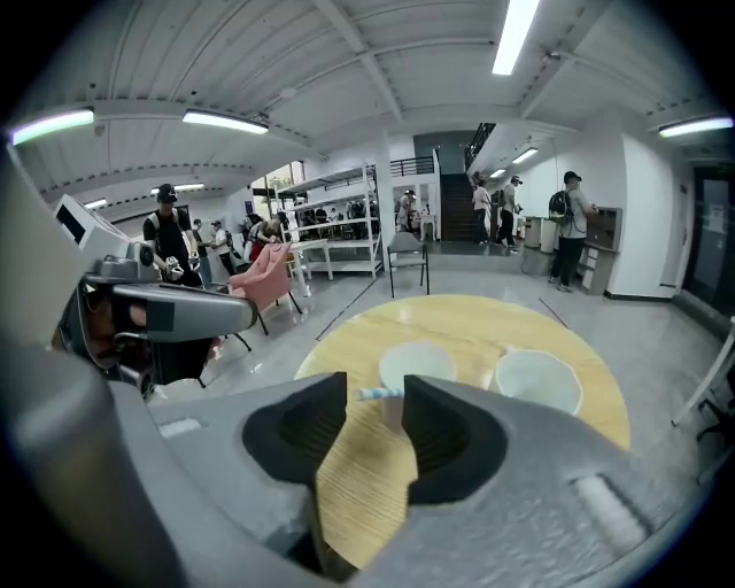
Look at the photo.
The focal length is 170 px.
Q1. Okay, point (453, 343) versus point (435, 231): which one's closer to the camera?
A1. point (453, 343)

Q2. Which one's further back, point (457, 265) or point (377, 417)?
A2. point (457, 265)

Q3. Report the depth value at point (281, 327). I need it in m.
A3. 1.88

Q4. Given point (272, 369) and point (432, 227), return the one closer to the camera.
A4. point (272, 369)

